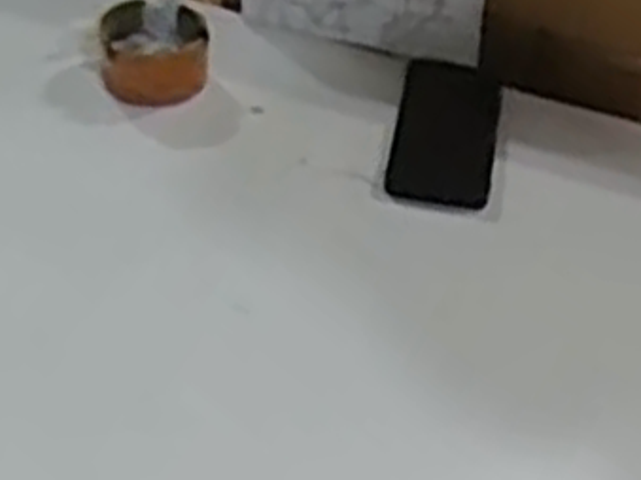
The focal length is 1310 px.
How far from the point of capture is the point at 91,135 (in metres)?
0.993

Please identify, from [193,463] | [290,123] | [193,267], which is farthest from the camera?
[290,123]

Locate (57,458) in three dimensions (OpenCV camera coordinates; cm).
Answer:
(-14.9, 12.4, 75.7)

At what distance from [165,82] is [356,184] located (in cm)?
16.6

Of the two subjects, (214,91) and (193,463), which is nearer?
(193,463)

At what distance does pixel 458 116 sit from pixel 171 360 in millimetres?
345

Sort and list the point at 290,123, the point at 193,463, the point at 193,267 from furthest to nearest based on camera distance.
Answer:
the point at 290,123
the point at 193,267
the point at 193,463

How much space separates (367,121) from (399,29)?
0.328 feet

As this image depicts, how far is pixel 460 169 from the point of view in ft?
3.205

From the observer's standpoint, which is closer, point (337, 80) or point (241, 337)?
point (241, 337)

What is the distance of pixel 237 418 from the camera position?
2.544ft

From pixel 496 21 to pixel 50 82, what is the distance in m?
0.357

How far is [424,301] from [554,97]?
0.943ft

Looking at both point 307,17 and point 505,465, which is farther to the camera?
point 307,17

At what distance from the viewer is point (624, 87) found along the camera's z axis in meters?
1.046

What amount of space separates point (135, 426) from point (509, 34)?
1.578 feet

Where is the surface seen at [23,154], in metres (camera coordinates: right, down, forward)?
(-0.212, -0.061, 0.968)

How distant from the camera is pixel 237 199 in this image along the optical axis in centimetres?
93.8

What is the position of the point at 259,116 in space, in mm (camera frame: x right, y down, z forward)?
(-46, -95, 1018)

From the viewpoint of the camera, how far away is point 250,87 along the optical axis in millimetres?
1041

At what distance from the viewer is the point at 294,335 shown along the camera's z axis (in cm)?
82.2

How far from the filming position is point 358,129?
1018 mm

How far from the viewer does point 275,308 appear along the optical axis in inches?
33.25
